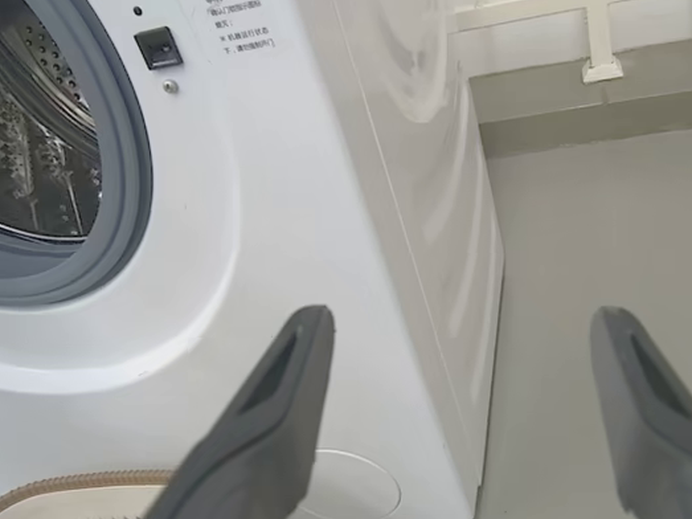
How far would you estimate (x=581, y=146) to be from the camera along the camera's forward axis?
1.087 metres

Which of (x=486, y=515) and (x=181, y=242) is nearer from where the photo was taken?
(x=181, y=242)

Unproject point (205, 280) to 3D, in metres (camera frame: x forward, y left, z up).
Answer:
(0.484, 0.098, -0.014)

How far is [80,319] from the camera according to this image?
55.4 cm

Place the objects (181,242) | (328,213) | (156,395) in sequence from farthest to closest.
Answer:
(156,395), (181,242), (328,213)

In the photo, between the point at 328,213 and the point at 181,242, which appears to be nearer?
the point at 328,213

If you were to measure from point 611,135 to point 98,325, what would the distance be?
0.867 metres

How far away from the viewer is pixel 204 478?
0.076m

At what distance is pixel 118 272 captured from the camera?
51.7 centimetres

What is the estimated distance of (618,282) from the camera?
0.788 meters

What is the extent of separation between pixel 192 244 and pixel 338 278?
109mm

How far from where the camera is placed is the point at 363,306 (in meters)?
0.445

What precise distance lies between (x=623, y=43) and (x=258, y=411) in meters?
1.290

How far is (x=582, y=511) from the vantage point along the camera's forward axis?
0.568m

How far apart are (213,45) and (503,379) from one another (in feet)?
1.650

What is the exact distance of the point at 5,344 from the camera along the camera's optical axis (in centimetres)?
59.5

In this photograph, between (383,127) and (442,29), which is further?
(442,29)

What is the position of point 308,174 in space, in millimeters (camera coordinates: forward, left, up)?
(392, 21, 50)

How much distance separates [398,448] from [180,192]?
0.849ft

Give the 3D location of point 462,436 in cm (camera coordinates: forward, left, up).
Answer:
(55.3, -9.8, -14.8)

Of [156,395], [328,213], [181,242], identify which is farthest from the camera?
[156,395]

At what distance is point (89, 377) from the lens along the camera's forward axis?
22.81 inches

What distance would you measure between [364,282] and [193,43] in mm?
176
